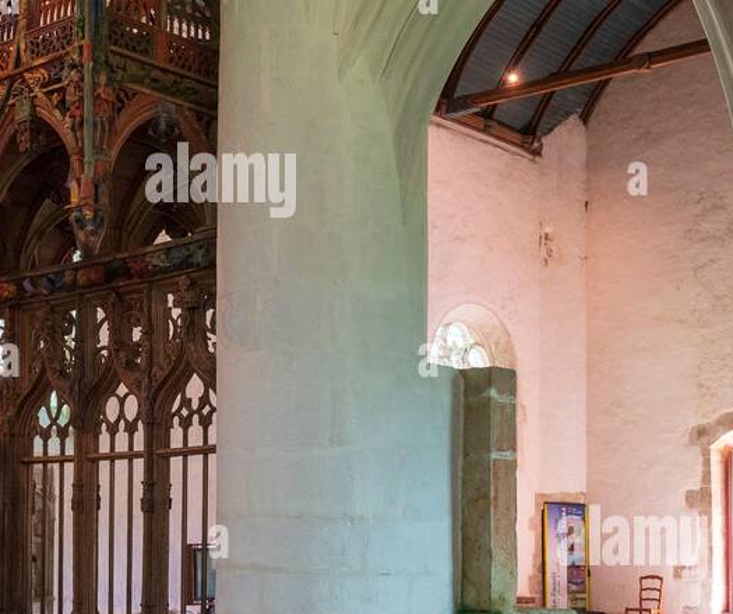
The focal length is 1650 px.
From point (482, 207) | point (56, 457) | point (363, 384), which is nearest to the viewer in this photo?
point (363, 384)

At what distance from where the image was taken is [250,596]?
6869 millimetres

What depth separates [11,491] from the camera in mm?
9123

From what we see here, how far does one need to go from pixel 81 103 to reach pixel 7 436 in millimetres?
2803

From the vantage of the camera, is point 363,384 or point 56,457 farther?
point 56,457

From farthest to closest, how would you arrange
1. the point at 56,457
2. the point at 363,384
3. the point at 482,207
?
the point at 482,207 → the point at 56,457 → the point at 363,384

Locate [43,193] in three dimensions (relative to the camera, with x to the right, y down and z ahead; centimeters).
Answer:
(-188, -66, 947)

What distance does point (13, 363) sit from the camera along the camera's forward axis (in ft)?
30.3

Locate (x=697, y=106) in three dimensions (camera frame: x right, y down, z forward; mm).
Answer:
(3852, -2351, 19595)

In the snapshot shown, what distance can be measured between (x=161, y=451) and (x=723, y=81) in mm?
4773

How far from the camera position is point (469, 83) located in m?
18.5

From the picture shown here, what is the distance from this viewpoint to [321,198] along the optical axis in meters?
6.88

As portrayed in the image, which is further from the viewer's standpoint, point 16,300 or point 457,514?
point 16,300

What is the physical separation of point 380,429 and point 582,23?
41.4 ft

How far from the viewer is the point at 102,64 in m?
7.03

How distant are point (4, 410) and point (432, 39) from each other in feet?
11.9

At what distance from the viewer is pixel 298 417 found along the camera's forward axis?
6.83 meters

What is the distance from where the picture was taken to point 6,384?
9245 mm

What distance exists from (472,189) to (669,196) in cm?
243

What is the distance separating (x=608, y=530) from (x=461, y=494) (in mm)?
12608

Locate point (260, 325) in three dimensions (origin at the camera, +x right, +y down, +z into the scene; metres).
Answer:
(-0.45, 0.08, 6.95)

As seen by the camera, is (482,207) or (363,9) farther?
(482,207)

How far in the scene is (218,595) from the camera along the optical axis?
23.1 ft
